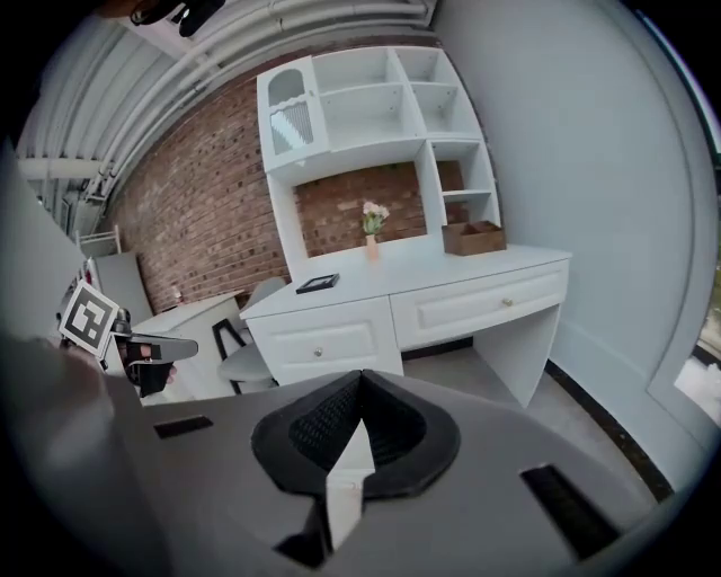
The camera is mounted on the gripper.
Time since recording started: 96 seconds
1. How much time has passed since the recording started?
96 seconds
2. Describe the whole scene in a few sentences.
A white desk with a tall shelf unit stands against a red brick wall, with a vase of flowers, a dark-framed flat item and a brown box on it. A grey chair and another white surface are to the left, and a plain pale wall is on the right. Part of a gripper fills the bottom of the view, and another gripper-like device with a black-and-white square marker is at the left.
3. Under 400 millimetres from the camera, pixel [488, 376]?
No
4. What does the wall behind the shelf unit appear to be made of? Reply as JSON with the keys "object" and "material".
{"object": "wall behind the shelf unit", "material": "brick"}
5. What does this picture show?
It shows a wide-angle view over a gripper towards a white desk and shelf unit in front of a brick wall.
